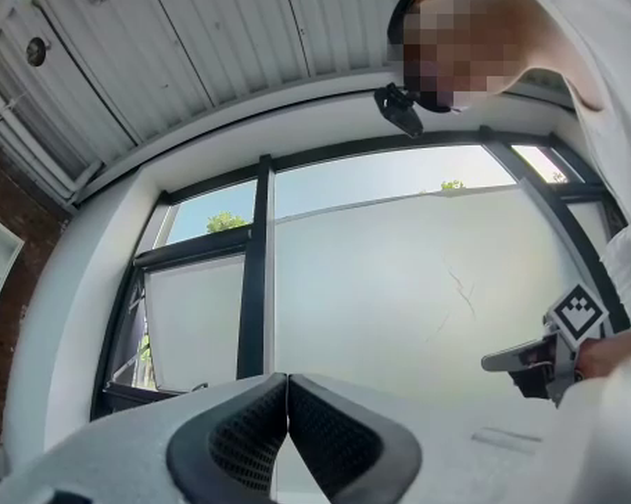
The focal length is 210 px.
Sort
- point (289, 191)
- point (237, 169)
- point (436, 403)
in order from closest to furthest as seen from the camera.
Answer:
point (436, 403) → point (289, 191) → point (237, 169)

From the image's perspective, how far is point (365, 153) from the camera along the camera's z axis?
1.40 meters

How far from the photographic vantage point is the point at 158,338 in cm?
90.3

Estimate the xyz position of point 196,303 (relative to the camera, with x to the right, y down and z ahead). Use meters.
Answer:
(-0.646, 0.278, 0.990)

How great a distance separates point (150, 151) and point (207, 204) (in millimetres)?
647

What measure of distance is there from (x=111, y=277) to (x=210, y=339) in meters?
0.77

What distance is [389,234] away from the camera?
100.6 cm

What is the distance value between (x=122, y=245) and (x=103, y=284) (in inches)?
11.76

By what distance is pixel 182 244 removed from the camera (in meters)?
1.08

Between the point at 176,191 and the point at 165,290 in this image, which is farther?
the point at 176,191

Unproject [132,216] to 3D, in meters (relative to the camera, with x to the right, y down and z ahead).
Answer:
(-1.250, -0.282, 1.116)

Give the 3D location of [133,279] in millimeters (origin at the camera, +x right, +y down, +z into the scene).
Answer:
(-1143, 148, 1013)

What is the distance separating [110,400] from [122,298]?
61.1 centimetres

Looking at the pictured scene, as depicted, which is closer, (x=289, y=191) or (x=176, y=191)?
(x=289, y=191)

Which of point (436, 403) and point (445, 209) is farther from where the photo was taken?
point (445, 209)

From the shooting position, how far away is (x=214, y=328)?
2.952 ft

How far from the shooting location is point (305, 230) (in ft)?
3.59

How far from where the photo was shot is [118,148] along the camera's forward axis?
4.155 ft

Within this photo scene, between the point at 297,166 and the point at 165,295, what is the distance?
1228 millimetres

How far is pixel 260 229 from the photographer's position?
998 mm

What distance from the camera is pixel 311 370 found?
27.89 inches

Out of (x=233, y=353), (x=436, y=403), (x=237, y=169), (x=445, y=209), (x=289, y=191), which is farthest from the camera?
(x=237, y=169)

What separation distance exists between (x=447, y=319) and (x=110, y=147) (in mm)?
2636
